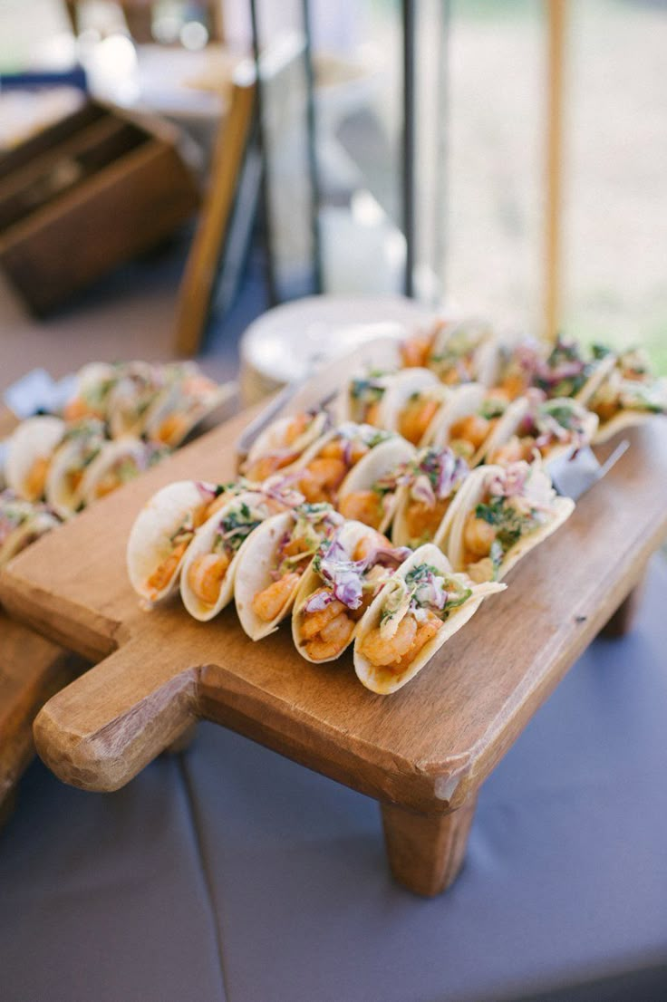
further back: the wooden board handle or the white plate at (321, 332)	white plate
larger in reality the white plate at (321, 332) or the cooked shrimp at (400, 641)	white plate
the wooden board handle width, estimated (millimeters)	58
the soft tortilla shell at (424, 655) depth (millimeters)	707
